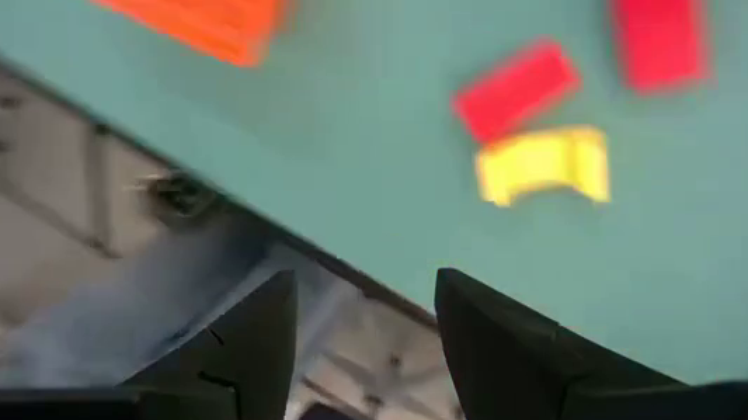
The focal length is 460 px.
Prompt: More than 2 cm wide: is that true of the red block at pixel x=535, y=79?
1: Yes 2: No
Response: 1: Yes

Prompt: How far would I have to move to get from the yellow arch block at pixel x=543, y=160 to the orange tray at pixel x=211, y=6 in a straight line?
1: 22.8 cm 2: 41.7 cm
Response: 1: 22.8 cm

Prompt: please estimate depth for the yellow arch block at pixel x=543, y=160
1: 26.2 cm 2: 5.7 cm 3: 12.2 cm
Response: 1: 26.2 cm

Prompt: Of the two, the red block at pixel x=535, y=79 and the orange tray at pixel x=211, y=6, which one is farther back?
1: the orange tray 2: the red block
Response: 1: the orange tray

